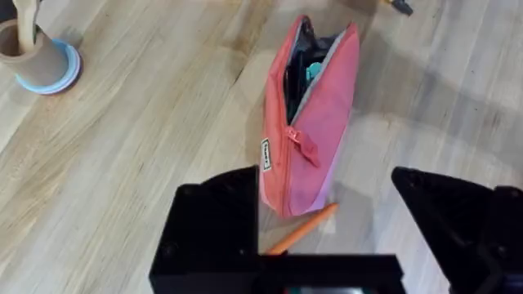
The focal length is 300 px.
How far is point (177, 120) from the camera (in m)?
0.39
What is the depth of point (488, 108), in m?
0.40
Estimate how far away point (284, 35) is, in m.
0.42
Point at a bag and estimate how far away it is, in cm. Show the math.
Location: (309, 52)
Opposite edges: (288, 216), (318, 38)
Size in pixels = √((318 - 288)² + (216 - 38)²) = 181 px
Actual size ≈ 22.2 cm
Depth = focal length × actual size / size in pixels = 300 × 22.2 / 181 = 36.8 cm
